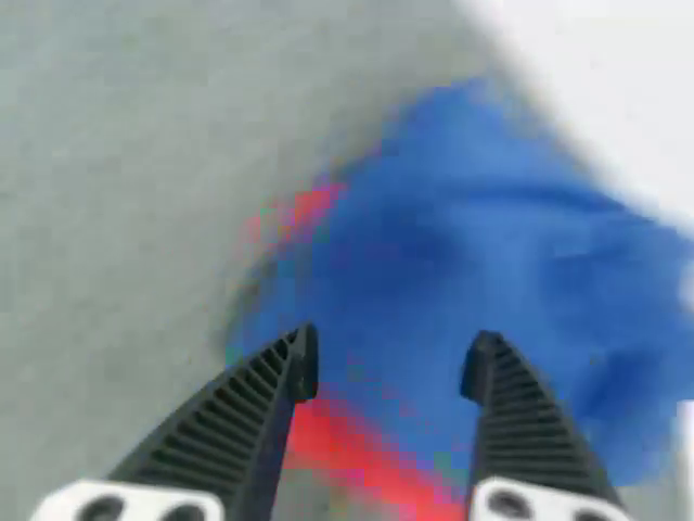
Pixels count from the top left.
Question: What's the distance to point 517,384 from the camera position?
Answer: 4.3 in

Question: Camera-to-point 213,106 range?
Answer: 13.7 in

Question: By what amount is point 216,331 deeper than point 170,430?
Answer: 8.3 in

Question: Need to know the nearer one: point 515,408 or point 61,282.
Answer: point 515,408

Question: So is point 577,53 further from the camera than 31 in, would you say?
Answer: no

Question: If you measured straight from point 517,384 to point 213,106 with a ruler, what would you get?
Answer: 12.1 in

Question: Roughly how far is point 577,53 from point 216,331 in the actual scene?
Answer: 14.1 in

